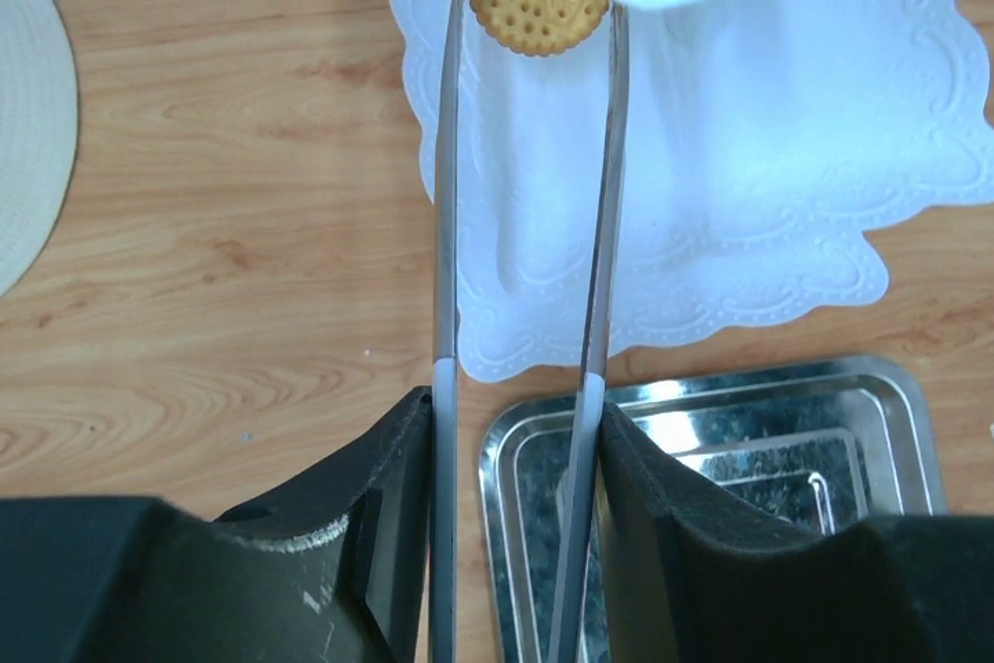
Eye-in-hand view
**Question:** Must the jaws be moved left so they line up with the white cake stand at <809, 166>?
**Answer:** no

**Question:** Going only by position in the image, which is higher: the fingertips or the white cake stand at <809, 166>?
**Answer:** the white cake stand at <809, 166>

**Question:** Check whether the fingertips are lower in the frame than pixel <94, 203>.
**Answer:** yes

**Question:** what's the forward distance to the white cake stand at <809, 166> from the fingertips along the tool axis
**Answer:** 4.5 in

